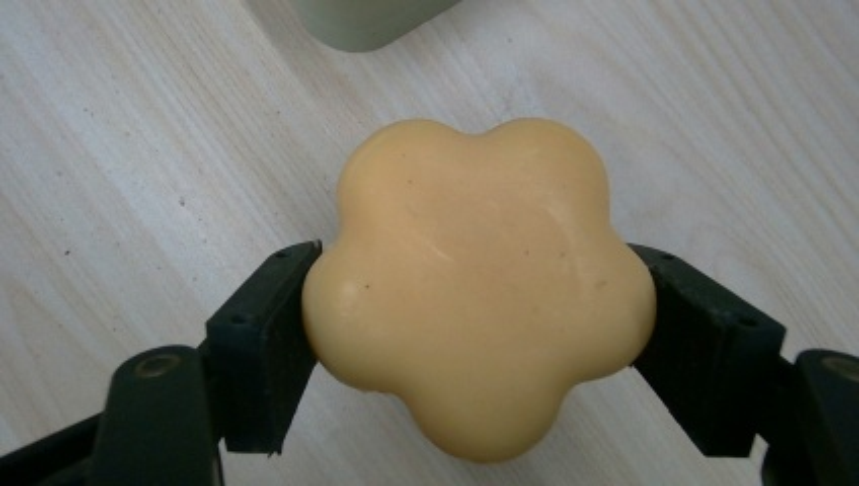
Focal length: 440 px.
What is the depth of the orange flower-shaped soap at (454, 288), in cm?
7.5
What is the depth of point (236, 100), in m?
0.144
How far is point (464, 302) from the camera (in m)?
0.069
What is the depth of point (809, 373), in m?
0.060
